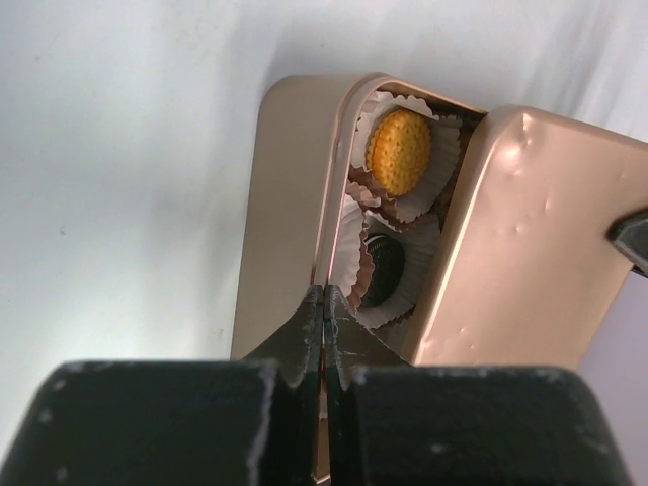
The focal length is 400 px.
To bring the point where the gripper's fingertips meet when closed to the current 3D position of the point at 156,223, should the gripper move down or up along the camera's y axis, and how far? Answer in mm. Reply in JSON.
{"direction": "up", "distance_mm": 27}

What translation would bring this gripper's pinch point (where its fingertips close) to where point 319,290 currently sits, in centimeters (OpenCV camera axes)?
(-0.1, -0.3, -1.4)

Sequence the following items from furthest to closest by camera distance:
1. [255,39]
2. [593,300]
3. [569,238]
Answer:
1. [593,300]
2. [569,238]
3. [255,39]

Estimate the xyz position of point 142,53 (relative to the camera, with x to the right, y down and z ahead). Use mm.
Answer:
(-64, -67, 136)

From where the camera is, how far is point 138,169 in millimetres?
146

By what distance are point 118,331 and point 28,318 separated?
3.1cm

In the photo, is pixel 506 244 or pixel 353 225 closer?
pixel 353 225

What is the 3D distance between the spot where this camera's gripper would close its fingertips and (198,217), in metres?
0.063

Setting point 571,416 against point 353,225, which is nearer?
point 571,416

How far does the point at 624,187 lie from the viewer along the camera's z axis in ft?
0.795

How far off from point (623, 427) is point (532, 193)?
740 millimetres

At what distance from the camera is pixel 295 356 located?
0.081 metres

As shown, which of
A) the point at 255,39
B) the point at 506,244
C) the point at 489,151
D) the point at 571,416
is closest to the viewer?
the point at 571,416

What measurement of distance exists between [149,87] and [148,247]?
0.060 m

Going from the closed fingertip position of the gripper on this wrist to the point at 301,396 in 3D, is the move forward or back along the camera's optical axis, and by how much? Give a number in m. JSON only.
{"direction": "back", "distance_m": 0.105}

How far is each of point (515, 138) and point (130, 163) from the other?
168 millimetres

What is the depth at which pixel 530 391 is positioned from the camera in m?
0.033

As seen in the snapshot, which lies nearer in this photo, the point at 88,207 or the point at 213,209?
the point at 88,207

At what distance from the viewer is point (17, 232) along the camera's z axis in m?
0.128

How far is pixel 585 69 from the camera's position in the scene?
1.252 feet

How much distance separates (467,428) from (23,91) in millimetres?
149

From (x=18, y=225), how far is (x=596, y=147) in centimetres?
26.7

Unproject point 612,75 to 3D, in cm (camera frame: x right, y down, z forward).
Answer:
(31.3, -18.8, 43.1)

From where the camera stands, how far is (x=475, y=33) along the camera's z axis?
0.253m

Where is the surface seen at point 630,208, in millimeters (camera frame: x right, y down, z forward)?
(197, -25, 254)

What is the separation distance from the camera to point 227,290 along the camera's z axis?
188mm

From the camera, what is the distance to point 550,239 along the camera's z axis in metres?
0.230
